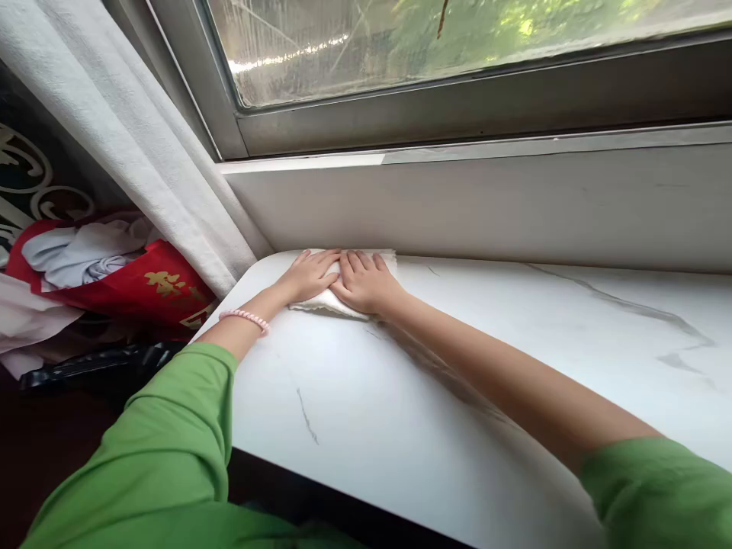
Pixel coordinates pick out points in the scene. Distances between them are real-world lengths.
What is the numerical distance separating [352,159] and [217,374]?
393mm

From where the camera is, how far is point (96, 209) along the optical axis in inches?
13.09

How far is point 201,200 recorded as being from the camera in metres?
0.323

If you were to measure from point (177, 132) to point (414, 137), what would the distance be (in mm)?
338

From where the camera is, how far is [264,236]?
47.0cm

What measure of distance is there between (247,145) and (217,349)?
0.475 m

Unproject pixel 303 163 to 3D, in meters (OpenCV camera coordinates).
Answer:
(-0.091, -0.221, 0.363)

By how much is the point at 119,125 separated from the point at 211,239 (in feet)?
0.676

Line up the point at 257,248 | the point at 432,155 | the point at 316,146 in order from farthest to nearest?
1. the point at 257,248
2. the point at 316,146
3. the point at 432,155

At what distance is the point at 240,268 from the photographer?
431mm

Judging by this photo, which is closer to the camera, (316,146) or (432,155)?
(432,155)

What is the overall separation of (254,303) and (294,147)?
37.3 cm

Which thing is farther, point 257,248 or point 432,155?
point 257,248

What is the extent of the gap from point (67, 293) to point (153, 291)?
10.4cm

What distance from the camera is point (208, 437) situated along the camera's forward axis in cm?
15.9

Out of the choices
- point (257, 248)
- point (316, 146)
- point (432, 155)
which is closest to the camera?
point (432, 155)

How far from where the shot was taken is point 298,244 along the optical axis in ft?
1.568

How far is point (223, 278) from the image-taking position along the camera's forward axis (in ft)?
1.288

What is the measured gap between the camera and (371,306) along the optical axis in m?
0.338

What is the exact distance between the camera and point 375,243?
44.6cm

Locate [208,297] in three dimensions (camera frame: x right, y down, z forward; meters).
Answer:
(-0.301, 0.060, 0.415)

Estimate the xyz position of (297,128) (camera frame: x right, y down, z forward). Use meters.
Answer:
(-0.108, -0.314, 0.389)
